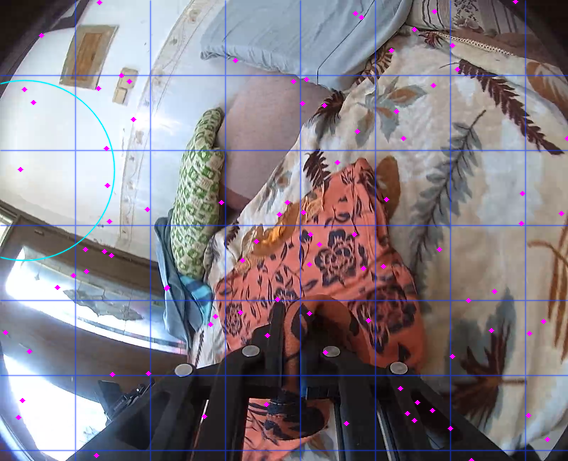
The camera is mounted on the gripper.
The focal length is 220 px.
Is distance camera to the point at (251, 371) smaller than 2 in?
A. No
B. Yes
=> A. No
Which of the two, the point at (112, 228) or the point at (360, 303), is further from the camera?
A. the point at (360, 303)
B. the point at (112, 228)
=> B. the point at (112, 228)
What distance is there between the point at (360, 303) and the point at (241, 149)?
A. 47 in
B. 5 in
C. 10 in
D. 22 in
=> D. 22 in
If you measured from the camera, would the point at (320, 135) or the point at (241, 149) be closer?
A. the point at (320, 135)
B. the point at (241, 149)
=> A. the point at (320, 135)
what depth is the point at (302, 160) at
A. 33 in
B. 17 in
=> B. 17 in
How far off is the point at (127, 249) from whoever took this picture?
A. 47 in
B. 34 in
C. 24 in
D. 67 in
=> A. 47 in
